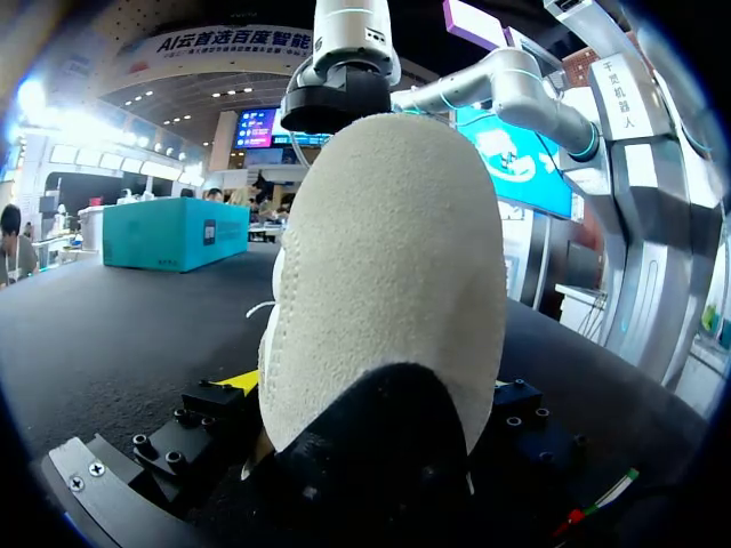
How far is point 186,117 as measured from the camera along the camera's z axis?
4257 millimetres

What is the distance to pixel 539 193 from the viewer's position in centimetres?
131.5

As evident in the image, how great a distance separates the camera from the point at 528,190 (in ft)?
4.33

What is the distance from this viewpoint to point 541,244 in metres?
1.58

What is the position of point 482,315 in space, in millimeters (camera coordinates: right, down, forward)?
(29, 9, 54)

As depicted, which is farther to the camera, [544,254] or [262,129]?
[262,129]

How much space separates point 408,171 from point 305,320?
1.61 inches

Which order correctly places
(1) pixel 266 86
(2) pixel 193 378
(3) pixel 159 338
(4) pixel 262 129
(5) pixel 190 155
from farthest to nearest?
1. (4) pixel 262 129
2. (5) pixel 190 155
3. (1) pixel 266 86
4. (3) pixel 159 338
5. (2) pixel 193 378

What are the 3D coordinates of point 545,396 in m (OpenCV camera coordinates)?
(0.138, 0.089, 0.128)

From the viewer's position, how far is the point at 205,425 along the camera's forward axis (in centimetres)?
4.9

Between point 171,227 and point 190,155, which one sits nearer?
point 171,227

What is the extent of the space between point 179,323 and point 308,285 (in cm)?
21.8

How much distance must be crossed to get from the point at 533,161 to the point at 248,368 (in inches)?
77.75

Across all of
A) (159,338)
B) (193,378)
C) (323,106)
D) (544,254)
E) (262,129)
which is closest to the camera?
(193,378)

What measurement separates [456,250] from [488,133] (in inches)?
71.13

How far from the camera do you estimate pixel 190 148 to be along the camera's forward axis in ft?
15.45

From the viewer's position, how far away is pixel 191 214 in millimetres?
358

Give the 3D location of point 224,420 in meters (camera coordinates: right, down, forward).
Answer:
(-0.042, 0.042, 0.055)

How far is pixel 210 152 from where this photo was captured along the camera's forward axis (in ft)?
17.01

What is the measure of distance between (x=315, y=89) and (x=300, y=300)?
21.8 centimetres

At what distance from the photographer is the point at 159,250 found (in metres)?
0.34

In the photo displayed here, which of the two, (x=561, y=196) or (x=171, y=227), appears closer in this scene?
(x=171, y=227)

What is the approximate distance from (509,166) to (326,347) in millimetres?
1811
